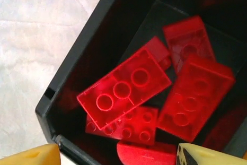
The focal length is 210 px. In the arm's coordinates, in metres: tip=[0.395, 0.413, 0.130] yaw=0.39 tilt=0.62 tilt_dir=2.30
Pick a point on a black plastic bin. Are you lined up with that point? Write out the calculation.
Black plastic bin: pixel (82, 54)
Spot straight below the gripper: (141, 129)
Offset right in the image ≈ -0.030 m
Offset up in the image ≈ 0.055 m
Image right, in the arm's axes = (cos(yaw), sin(yaw)) = (cos(0.39), sin(0.39)) = (0.925, 0.380)
Image up, in the arm's axes = (-sin(yaw), cos(yaw)) = (-0.380, 0.925)
Move = offset right × image right + offset up × image up = -0.030 × (0.925, 0.380) + 0.055 × (-0.380, 0.925) = (-0.049, 0.039) m
Goal = tip + move = (0.395, 0.413) + (-0.049, 0.039) = (0.346, 0.452) m
Length of the move = √((-0.049)² + 0.039²) = 0.063 m
Lined up (within 0.02 m)? 0.063 ≥ 0.02, so no
